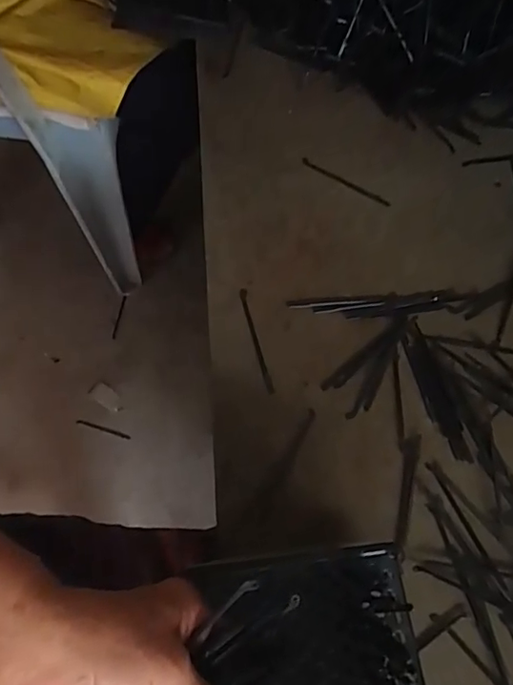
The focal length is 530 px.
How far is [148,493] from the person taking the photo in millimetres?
918

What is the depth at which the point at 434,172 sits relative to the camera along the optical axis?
62.0 centimetres

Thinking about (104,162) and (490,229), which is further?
(104,162)

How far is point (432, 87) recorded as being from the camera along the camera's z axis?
2.221 feet

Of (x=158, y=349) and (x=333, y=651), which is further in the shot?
(x=158, y=349)

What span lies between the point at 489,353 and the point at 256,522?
0.916 feet

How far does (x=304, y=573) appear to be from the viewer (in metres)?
0.353

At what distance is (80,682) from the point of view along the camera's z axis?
0.240 metres

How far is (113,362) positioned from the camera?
3.422 ft

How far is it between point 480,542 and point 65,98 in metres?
0.713

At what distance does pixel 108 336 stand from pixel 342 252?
639mm

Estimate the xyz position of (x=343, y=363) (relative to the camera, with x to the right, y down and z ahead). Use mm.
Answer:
(84, 20, 511)

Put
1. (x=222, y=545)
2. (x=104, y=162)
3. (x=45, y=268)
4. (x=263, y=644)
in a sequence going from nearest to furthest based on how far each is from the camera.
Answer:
(x=263, y=644) < (x=222, y=545) < (x=104, y=162) < (x=45, y=268)

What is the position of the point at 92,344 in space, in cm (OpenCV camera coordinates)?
(-32.8, 0.5, 106.9)

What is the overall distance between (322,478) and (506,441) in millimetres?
173

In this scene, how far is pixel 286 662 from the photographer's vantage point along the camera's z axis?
1.082 feet

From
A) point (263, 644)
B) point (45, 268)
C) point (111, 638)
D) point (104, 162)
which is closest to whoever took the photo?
point (111, 638)

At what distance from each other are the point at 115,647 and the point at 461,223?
1.726ft

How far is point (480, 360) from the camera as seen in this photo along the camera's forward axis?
1.694 feet

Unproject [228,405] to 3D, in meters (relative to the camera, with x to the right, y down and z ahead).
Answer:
(-0.025, 0.057, 0.480)

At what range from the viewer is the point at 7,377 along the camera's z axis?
1052 millimetres

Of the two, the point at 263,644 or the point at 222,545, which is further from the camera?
the point at 222,545

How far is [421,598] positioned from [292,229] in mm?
369
